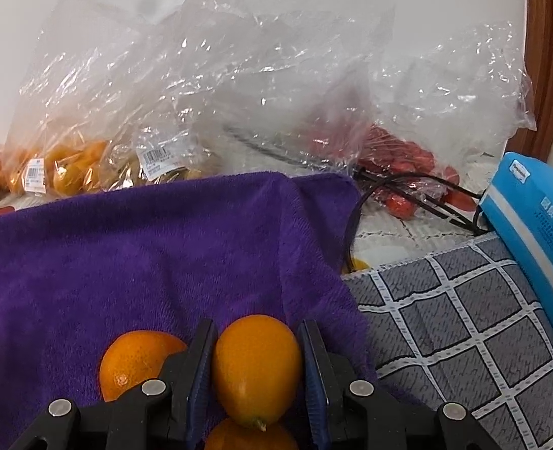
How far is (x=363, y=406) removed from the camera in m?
0.07

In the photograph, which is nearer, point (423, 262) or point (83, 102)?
point (423, 262)

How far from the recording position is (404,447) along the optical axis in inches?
2.04

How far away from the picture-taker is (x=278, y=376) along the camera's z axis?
0.291ft

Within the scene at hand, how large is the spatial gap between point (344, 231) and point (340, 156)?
0.06m

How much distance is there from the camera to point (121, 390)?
92 millimetres

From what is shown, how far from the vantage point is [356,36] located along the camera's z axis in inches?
6.39

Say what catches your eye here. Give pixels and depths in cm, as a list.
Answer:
- kumquat (257, 369): 8.8 cm

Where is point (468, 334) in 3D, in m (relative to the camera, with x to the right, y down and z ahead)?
(0.109, 0.058, 0.144)

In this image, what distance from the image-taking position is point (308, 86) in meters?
0.20

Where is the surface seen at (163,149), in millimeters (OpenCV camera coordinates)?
(-93, -64, 244)

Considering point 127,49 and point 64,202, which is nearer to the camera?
point 64,202

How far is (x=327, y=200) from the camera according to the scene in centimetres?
23.3

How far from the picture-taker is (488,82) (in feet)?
0.79

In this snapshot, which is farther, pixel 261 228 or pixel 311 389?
pixel 261 228

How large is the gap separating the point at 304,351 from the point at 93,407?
0.07 metres

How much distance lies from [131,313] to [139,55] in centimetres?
24.7

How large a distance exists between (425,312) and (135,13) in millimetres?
388
